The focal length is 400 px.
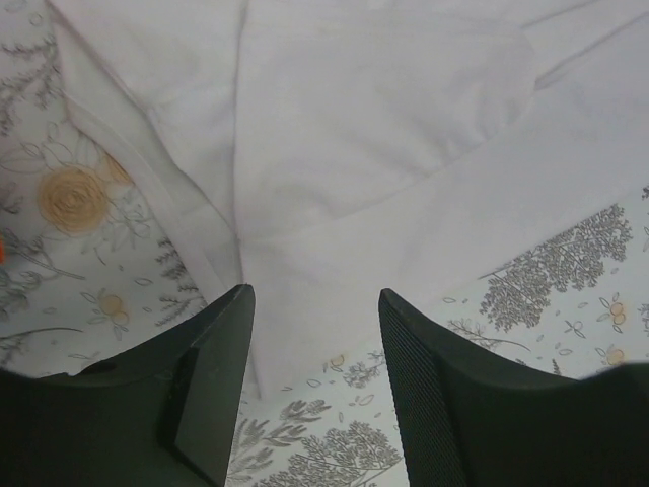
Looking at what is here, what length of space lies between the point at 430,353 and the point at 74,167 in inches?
8.95

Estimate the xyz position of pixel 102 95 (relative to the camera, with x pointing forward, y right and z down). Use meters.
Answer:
(0.223, -0.121, -0.086)

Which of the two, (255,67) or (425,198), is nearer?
(255,67)

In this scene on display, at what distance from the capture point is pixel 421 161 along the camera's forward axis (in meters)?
0.25

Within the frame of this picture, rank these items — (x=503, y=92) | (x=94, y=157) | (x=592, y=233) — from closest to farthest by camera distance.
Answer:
(x=94, y=157) → (x=503, y=92) → (x=592, y=233)

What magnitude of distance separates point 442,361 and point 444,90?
212 millimetres

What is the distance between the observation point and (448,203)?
0.838ft

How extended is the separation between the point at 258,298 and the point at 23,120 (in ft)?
0.55

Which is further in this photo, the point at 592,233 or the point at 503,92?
the point at 592,233

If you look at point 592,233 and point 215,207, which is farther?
point 592,233

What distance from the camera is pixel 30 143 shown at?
0.730 ft

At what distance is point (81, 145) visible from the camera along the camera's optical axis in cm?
22.6

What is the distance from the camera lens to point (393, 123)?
0.24 metres

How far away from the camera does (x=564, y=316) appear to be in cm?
27.7

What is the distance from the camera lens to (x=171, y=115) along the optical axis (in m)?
0.23

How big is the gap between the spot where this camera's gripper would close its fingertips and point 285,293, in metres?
0.10

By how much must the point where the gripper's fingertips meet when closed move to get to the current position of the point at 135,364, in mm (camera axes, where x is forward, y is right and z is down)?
(-74, -33, 5)

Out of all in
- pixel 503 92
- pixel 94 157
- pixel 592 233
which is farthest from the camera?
pixel 592 233

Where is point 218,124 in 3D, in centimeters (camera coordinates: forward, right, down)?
(23.3, -5.7, -7.2)

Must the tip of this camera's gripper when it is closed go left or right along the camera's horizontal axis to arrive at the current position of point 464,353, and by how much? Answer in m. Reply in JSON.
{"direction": "right", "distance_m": 0.033}

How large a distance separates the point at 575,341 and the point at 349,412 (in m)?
0.17

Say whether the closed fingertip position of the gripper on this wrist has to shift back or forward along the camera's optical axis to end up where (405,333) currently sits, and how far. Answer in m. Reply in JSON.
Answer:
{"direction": "back", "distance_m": 0.045}

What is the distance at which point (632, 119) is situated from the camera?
0.862 feet

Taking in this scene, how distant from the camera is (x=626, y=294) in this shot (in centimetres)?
28.1

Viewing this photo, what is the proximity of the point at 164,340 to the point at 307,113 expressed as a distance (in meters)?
0.18

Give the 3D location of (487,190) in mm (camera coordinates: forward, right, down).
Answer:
(257, 111, -37)

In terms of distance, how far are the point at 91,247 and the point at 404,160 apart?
196mm
